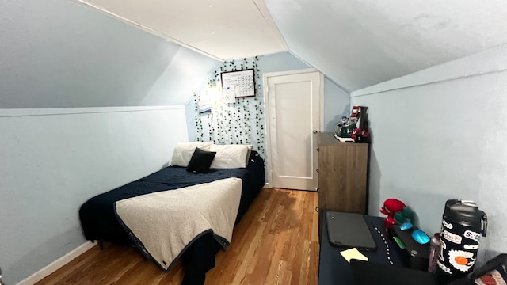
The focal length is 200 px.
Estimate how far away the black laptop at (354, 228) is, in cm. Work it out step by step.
Edges: (325, 212), (375, 248)
Actual size ≈ 34.8 cm
Size in the image = √((375 − 325)² + (248 − 212)²) = 62 px
Distance = focal length × actual size ÷ size in the image = 200 × 34.8 ÷ 62 = 112.3 cm
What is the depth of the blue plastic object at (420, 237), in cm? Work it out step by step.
Edges: (412, 230), (428, 243)
Actual size ≈ 9.3 cm
Size in the image = √((428 − 412)² + (243 − 230)²) = 21 px
Distance = focal length × actual size ÷ size in the image = 200 × 9.3 ÷ 21 = 88.6 cm
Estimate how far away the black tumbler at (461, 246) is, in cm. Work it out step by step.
Edges: (455, 199), (446, 283)
Actual size ≈ 27.2 cm
Size in the image = √((455 − 446)² + (283 − 199)²) = 84 px
Distance = focal length × actual size ÷ size in the image = 200 × 27.2 ÷ 84 = 64.8 cm
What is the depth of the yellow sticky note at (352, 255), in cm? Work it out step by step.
Edges: (339, 252), (368, 260)
Actual size ≈ 14.4 cm
Size in the image = √((368 − 339)² + (260 − 252)²) = 30 px
Distance = focal length × actual size ÷ size in the image = 200 × 14.4 ÷ 30 = 96.0 cm
